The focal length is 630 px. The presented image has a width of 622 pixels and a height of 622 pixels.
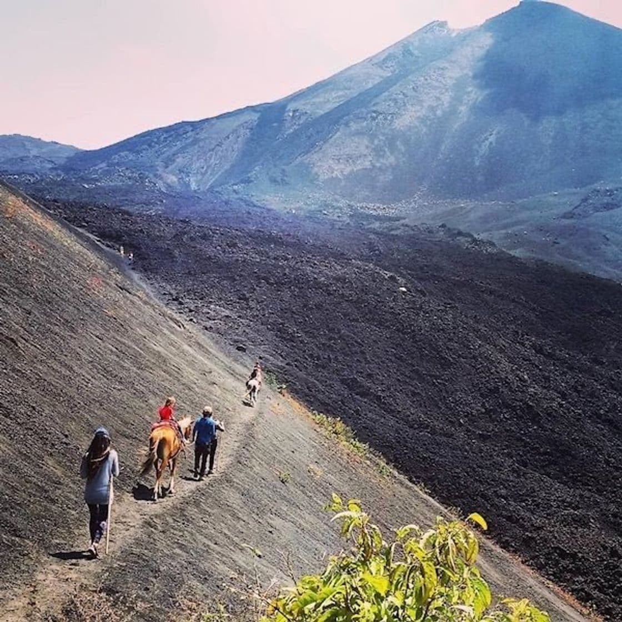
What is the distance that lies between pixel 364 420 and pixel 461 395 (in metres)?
6.13

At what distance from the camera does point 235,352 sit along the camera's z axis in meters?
27.7

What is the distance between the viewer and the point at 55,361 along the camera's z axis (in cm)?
1314

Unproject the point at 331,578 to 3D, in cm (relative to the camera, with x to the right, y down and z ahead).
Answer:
(8, 104, 247)

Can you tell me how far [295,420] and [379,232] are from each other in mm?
41654

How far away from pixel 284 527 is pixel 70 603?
6.04 meters

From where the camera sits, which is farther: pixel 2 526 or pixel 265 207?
pixel 265 207

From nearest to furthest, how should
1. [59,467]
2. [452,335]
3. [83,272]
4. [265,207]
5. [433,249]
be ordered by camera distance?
1. [59,467]
2. [83,272]
3. [452,335]
4. [433,249]
5. [265,207]

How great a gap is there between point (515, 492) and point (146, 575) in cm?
1876

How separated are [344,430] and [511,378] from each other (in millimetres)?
11229

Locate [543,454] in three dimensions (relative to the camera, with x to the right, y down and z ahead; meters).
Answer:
(9.70, 5.99, 26.44)

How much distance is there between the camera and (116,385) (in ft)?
47.2

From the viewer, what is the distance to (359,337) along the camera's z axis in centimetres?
3238

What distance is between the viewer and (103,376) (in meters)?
14.4

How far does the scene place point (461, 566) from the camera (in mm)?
2564

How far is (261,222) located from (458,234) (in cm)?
1962

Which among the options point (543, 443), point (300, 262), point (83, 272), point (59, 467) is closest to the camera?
point (59, 467)

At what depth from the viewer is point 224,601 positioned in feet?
25.7

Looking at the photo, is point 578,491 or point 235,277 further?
point 235,277

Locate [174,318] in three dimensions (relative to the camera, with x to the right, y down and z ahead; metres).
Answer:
(-5.75, 0.31, 26.62)

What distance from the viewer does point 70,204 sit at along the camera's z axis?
4431cm

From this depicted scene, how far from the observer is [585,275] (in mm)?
49125

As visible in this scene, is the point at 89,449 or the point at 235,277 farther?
the point at 235,277
